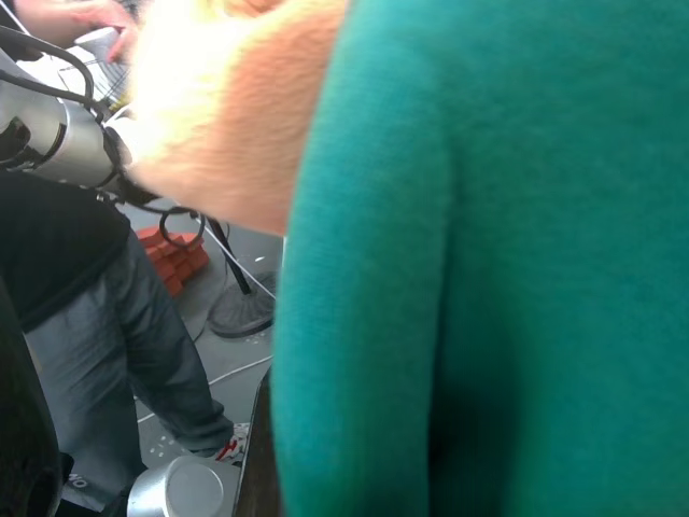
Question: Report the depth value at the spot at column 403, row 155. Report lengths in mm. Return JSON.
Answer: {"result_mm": 55}

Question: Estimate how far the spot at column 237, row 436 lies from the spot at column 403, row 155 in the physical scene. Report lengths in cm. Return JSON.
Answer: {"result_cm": 114.1}

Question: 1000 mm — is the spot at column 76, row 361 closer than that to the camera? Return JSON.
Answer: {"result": true}

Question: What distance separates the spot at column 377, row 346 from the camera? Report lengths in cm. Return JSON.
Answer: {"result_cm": 5.5}

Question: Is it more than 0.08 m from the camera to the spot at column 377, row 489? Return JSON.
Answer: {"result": false}

